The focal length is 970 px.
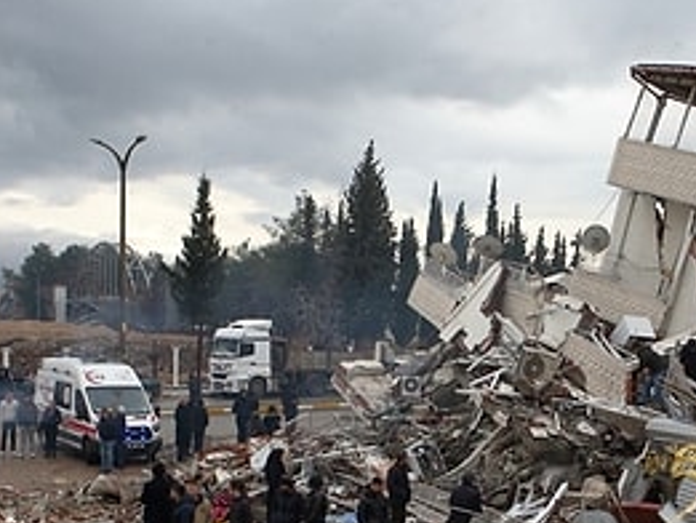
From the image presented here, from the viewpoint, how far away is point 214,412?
2846 centimetres

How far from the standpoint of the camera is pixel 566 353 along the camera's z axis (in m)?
16.7

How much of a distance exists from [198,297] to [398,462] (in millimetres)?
25300

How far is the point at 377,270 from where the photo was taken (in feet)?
203

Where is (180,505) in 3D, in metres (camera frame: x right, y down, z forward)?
(-1.82, 2.68, 10.68)

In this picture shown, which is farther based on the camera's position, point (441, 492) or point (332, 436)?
point (332, 436)

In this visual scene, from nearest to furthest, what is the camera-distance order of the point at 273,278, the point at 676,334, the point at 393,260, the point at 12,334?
1. the point at 676,334
2. the point at 12,334
3. the point at 393,260
4. the point at 273,278

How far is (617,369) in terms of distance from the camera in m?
14.9

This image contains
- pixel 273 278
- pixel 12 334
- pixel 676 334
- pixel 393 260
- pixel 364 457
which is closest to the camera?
pixel 364 457

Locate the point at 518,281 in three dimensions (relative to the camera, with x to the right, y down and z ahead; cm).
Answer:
(424, 50, 2379)

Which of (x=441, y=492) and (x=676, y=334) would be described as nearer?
(x=441, y=492)

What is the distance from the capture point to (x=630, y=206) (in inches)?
855

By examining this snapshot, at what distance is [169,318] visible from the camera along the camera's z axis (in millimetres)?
75013

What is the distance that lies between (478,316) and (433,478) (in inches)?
375

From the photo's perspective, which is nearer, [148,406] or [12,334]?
[148,406]

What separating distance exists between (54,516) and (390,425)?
19.5 ft

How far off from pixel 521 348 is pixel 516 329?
351 cm

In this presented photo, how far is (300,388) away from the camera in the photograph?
3105 cm

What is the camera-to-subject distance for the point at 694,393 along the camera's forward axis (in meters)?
13.2

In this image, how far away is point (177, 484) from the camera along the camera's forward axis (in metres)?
11.5

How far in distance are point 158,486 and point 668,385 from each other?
7.14 meters

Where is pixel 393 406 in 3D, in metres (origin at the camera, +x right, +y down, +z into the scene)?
(0.88, 2.80, 18.47)

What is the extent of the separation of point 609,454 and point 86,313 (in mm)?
62340
